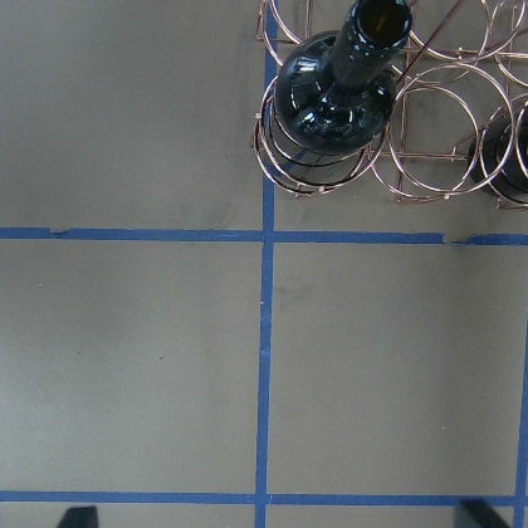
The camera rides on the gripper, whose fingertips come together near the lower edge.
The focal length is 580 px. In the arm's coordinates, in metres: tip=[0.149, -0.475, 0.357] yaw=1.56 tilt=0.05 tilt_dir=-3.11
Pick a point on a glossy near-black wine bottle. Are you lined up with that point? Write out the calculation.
Glossy near-black wine bottle: pixel (333, 94)
Going straight down, the gripper lands at: (245, 350)
Error right in the picture ≈ 0.047 m
Error up in the picture ≈ 0.166 m
Picture right, in the arm's axes = (cos(yaw), sin(yaw)) = (cos(1.56), sin(1.56)) = (0.011, 1.000)
Picture up, in the arm's axes = (-sin(yaw), cos(yaw)) = (-1.000, 0.011)
Move = error right · picture right + error up · picture up = 0.047 · (0.011, 1.000) + 0.166 · (-1.000, 0.011) = (-0.165, 0.049) m
Goal = tip + move = (0.149, -0.475) + (-0.165, 0.049) = (-0.016, -0.426) m
Distance to move = √((-0.165)² + 0.049²) = 0.172 m
Lined up (within 0.02 m)? 0.172 ≥ 0.02, so no
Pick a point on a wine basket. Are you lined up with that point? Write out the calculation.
Wine basket: pixel (423, 160)
Going straight down, the gripper lands at: (245, 350)
Error right in the picture ≈ 0.156 m
Error up in the picture ≈ 0.165 m
Picture right, in the arm's axes = (cos(yaw), sin(yaw)) = (cos(1.56), sin(1.56)) = (0.011, 1.000)
Picture up, in the arm's axes = (-sin(yaw), cos(yaw)) = (-1.000, 0.011)
Move = error right · picture right + error up · picture up = 0.156 · (0.011, 1.000) + 0.165 · (-1.000, 0.011) = (-0.163, 0.158) m
Goal = tip + move = (0.149, -0.475) + (-0.163, 0.158) = (-0.014, -0.317) m
Distance to move = √((-0.163)² + 0.158²) = 0.227 m
Lined up (within 0.02 m)? 0.227 ≥ 0.02, so no
